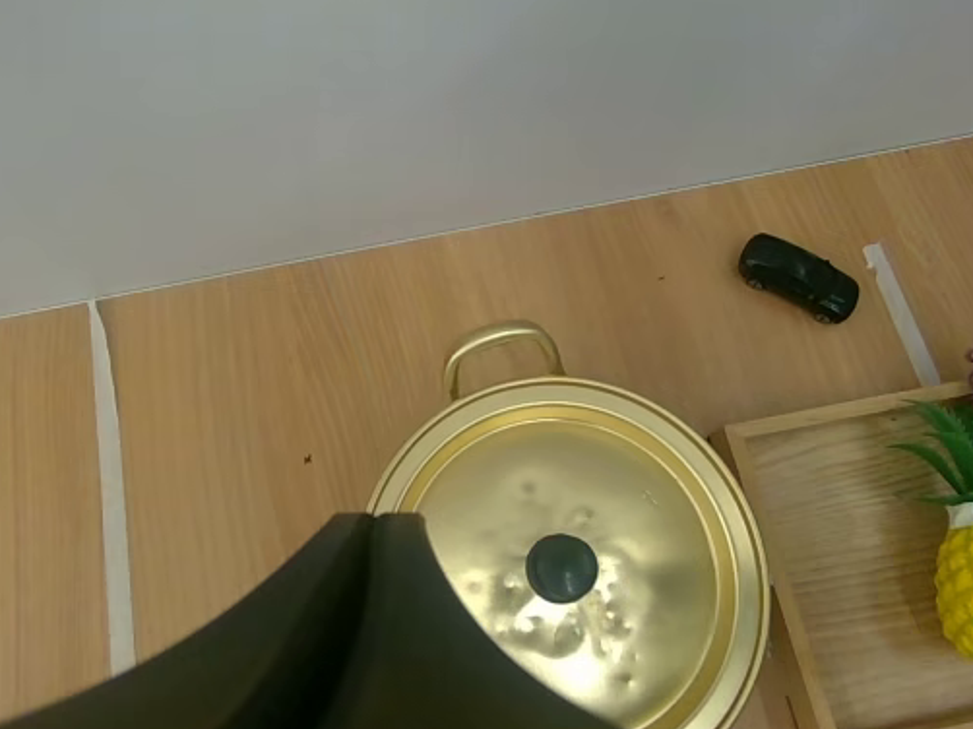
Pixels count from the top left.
The width across the small black toy car works out to 2.9 cm.
Looking through the camera, the small black toy car is about 41.3 cm away.
The straight-line distance between the black knob at (x=563, y=570) and the small black toy car at (x=799, y=278) is 22.8 cm.
